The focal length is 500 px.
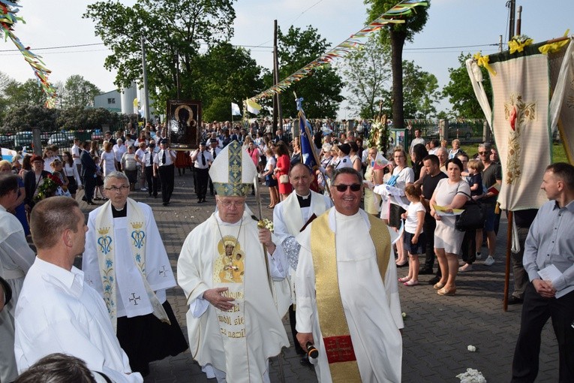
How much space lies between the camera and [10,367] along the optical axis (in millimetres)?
4016

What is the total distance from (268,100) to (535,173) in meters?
43.0

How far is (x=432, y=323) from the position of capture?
6.22 m

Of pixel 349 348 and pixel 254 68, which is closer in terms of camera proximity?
pixel 349 348

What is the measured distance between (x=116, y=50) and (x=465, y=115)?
3327 centimetres

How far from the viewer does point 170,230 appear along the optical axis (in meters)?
11.9

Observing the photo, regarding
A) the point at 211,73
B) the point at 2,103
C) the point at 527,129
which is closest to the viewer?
the point at 527,129

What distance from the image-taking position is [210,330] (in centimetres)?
433

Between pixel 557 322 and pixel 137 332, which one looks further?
pixel 137 332

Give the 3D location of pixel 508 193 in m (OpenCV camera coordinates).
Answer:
(2.59, 0.02, 5.88)

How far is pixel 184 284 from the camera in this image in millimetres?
4203

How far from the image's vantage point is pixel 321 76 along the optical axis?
4806 centimetres

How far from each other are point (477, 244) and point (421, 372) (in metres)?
4.00

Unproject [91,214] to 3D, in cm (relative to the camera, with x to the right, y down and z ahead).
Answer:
(-198, 23, 511)

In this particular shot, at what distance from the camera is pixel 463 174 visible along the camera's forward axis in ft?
29.1

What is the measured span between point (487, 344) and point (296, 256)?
257cm

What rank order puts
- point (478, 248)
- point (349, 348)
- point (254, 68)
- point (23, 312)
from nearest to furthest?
1. point (23, 312)
2. point (349, 348)
3. point (478, 248)
4. point (254, 68)

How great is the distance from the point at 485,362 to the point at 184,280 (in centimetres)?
319

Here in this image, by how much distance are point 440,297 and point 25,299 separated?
5.90 meters

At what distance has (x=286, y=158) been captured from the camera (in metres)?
12.0

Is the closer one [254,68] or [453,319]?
[453,319]

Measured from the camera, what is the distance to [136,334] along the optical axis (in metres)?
5.07

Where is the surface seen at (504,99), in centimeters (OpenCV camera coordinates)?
(250, -106, 579)
